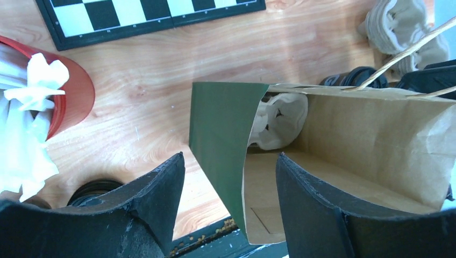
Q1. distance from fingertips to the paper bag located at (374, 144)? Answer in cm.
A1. 22.8 centimeters

